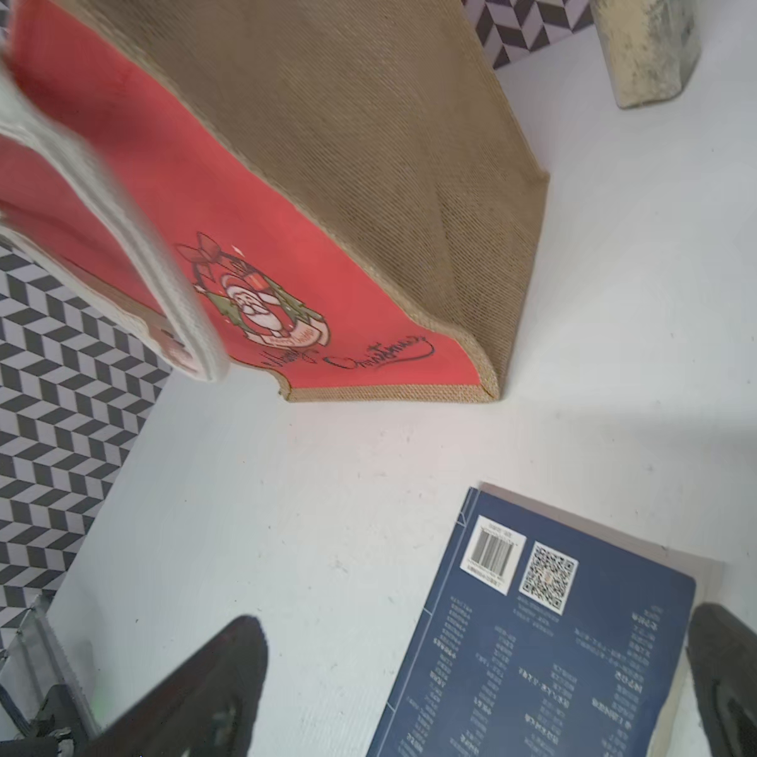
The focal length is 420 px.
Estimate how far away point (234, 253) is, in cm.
21.4
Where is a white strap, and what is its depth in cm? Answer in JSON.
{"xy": [16, 119], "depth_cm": 13.5}
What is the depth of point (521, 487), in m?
0.24
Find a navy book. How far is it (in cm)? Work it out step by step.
Position in the image: (542, 666)
Opposite edges: (419, 618), (676, 705)
Size in the image = √((676 - 419)² + (705 - 618)²) = 271 px
Physical size ≈ 12.5 cm
Distance = focal length × physical size / size in the image = 420 × 12.5 / 271 = 19.4 cm
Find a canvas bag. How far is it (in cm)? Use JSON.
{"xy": [269, 175], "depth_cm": 15.1}
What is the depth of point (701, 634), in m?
0.08
